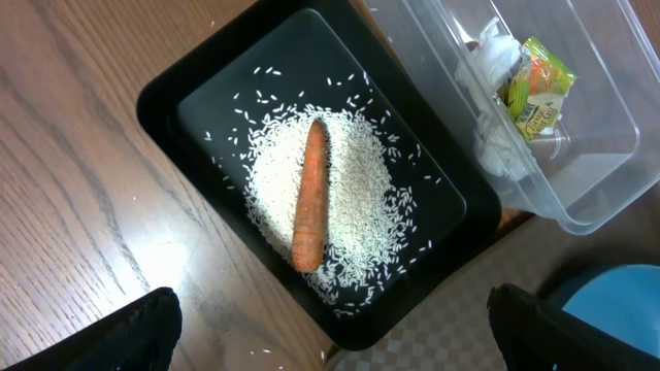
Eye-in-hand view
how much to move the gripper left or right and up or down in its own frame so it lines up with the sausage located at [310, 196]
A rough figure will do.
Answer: In the gripper's frame, pointing the fingers straight at the sausage located at [310, 196] calls for a shift of 18 mm left and 59 mm down.
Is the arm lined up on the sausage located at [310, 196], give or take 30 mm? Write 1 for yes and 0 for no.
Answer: 0
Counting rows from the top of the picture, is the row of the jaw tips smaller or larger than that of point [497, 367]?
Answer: The row number is smaller for the jaw tips.
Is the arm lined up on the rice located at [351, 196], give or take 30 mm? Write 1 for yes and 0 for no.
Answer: 0
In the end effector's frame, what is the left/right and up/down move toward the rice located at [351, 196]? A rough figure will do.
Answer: In the gripper's own frame, pointing the fingers straight at the rice located at [351, 196] calls for a shift of 17 mm right and 72 mm down.
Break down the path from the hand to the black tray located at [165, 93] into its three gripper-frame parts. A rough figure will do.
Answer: Head 131 mm left, 22 mm up and 197 mm forward.
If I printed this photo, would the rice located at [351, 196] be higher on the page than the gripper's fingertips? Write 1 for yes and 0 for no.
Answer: 1.
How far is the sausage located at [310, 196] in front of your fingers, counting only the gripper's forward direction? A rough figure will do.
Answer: About 178 mm.
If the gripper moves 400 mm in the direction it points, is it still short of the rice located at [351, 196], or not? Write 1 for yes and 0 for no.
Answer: 0
